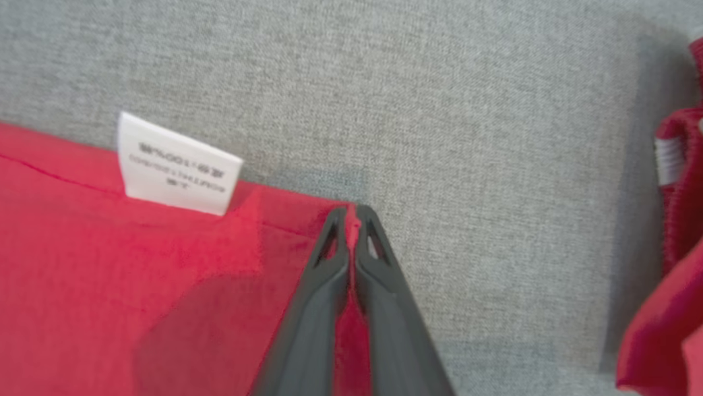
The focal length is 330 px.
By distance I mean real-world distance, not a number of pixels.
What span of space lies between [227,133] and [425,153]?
0.066 m

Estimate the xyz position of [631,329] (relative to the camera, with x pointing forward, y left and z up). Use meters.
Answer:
(0.122, -0.102, -0.048)

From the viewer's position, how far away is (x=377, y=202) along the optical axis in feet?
0.366

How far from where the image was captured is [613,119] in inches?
5.25

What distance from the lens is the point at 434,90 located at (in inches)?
4.59

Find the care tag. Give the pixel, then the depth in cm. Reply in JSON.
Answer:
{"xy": [176, 173], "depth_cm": 7.4}

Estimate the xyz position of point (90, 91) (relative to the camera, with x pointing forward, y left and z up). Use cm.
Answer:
(9.3, 7.7, 3.2)

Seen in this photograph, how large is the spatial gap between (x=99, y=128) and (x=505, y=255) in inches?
5.48

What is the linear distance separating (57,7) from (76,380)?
0.110 meters

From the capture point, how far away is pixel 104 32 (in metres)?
0.094

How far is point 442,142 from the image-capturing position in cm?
11.7

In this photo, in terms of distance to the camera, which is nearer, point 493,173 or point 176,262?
point 176,262

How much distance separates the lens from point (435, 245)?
11.7cm

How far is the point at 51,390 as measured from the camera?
8.9 centimetres

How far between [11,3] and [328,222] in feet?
0.379

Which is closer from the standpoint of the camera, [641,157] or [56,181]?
[56,181]

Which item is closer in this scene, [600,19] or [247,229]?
[247,229]

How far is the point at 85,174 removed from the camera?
0.290 ft
